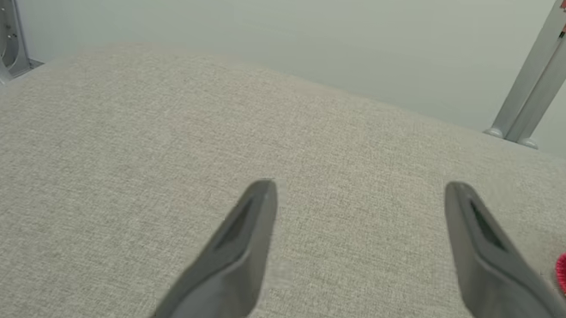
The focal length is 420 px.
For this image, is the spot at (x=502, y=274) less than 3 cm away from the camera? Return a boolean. False
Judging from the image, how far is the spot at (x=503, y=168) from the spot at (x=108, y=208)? 33.6 cm.
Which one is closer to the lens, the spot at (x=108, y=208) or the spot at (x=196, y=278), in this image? The spot at (x=196, y=278).
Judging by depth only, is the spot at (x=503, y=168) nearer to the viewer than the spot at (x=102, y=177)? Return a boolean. False
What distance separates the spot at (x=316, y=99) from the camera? 43.9 cm.
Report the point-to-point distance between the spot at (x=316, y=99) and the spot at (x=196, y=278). 37.4 cm.
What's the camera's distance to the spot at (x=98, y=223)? 27.1 cm.
